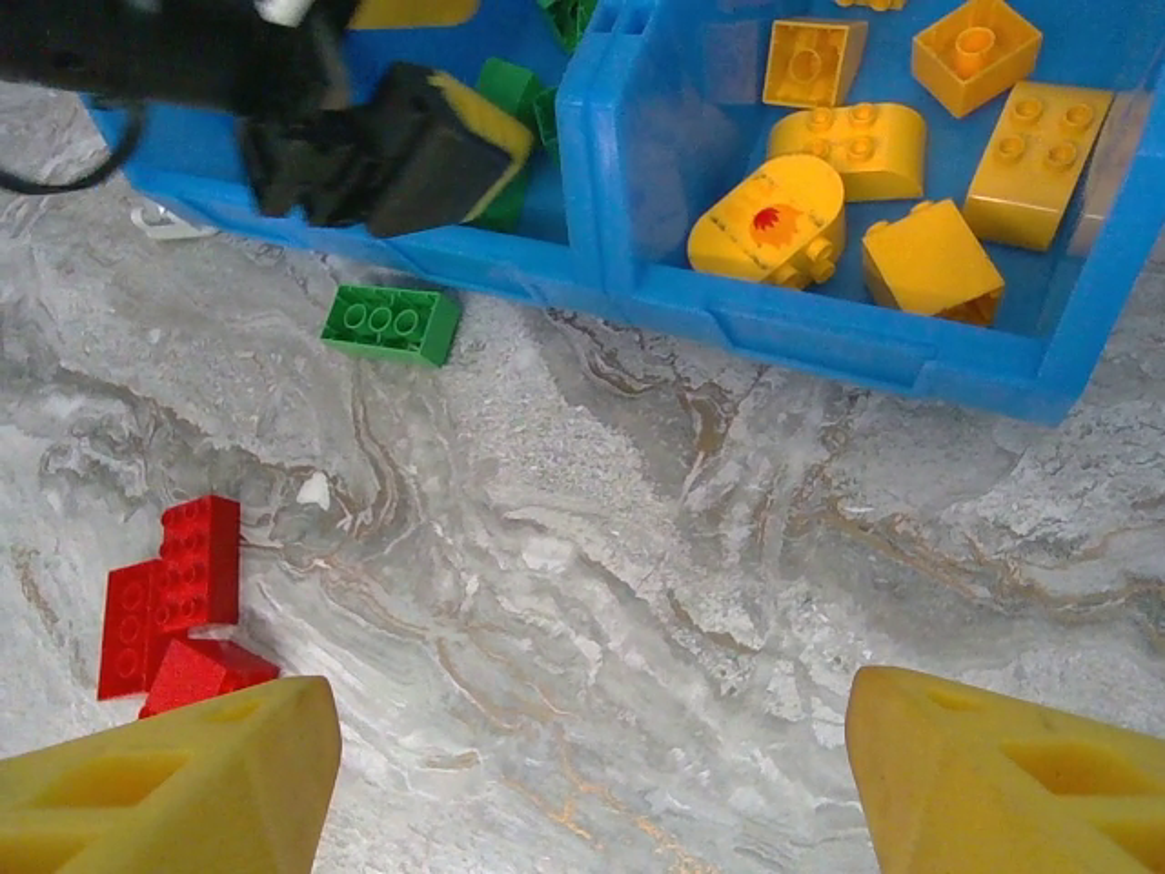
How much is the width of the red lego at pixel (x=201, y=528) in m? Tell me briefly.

The width across the red lego at pixel (x=201, y=528) works out to 0.036m.

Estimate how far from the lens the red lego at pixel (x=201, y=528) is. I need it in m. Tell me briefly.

Measured from the camera, the red lego at pixel (x=201, y=528) is 0.352m away.

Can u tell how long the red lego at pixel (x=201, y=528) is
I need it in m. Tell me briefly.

The span of the red lego at pixel (x=201, y=528) along its longest direction is 0.062m.

